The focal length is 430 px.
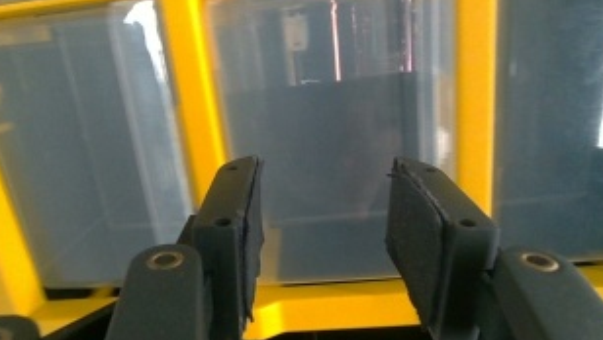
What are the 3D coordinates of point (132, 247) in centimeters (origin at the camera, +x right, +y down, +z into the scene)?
(-7.1, 3.3, 17.6)

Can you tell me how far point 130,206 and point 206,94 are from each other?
59 mm

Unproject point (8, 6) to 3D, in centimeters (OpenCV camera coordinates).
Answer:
(-10.1, -5.6, 14.5)

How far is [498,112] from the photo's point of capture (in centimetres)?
15.2

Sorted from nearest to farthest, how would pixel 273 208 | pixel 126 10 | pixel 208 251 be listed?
pixel 208 251
pixel 126 10
pixel 273 208

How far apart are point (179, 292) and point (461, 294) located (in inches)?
1.96

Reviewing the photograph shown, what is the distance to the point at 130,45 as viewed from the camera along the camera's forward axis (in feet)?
0.472

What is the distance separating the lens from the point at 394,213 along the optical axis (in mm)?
107

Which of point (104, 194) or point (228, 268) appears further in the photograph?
point (104, 194)

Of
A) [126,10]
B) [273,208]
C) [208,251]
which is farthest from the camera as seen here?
[273,208]

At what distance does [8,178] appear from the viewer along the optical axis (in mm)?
170

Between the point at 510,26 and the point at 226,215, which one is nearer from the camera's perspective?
the point at 226,215

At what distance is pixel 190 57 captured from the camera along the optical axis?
145 mm

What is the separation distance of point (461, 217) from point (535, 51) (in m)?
0.097

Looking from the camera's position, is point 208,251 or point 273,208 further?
point 273,208

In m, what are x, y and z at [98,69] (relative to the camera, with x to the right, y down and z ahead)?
(-0.074, -0.037, 0.154)

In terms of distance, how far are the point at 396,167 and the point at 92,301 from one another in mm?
147

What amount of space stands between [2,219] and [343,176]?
13.8 centimetres

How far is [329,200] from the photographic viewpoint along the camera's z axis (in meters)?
0.162

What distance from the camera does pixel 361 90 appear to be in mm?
149

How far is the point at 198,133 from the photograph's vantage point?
0.153m

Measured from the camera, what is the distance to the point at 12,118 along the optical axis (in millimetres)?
162
